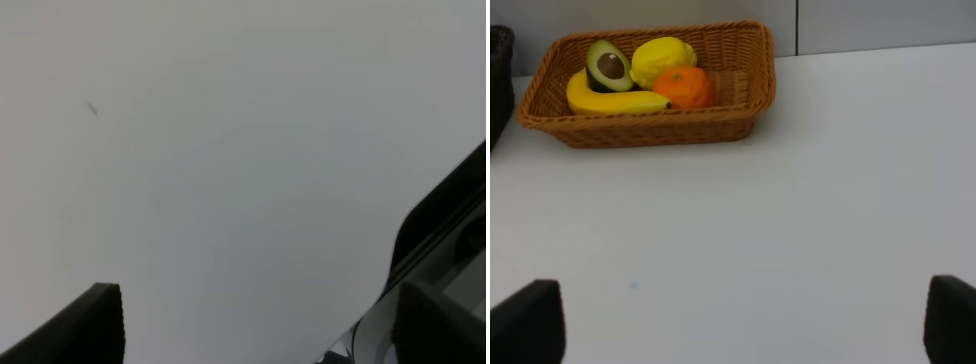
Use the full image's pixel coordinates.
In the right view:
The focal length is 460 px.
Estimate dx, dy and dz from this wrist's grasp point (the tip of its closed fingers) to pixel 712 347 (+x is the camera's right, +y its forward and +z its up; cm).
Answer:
(-2.1, 26.9, -10.8)

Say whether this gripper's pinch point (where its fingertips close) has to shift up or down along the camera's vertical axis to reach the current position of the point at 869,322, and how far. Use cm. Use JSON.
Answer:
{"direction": "down", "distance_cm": 8.6}

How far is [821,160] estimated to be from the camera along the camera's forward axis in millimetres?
526

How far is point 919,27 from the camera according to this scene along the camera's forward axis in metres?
0.63

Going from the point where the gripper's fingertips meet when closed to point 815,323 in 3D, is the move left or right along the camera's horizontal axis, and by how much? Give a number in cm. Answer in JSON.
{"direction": "right", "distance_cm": 6.6}

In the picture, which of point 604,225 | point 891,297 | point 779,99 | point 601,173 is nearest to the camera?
point 891,297

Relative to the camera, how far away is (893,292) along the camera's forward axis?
406mm

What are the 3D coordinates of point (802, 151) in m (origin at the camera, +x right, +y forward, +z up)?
(0.083, 0.540, 0.039)

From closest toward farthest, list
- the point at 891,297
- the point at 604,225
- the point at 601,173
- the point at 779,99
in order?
1. the point at 891,297
2. the point at 604,225
3. the point at 601,173
4. the point at 779,99

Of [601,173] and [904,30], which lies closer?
[601,173]

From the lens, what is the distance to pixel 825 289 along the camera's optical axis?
0.41 metres

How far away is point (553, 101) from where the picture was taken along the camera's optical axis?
581 millimetres

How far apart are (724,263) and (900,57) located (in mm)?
404

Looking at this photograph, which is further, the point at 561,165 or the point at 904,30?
the point at 904,30

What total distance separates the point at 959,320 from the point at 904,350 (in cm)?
30.0

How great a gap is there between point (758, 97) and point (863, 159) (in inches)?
5.60

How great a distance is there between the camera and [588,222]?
0.50 meters

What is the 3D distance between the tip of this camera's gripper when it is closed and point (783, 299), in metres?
0.30

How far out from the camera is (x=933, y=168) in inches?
19.66

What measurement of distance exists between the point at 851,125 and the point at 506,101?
45.0 cm

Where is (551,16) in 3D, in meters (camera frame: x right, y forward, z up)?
(-0.248, 0.632, 0.230)

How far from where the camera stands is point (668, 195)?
1.689 ft

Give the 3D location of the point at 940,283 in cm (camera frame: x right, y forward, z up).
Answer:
(5.0, 11.2, -2.4)

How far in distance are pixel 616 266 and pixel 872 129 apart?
33.2cm

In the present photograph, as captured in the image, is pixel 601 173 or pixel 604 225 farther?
pixel 601 173

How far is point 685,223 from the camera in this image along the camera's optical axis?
0.48 metres

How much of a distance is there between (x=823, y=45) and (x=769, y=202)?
29.0 cm
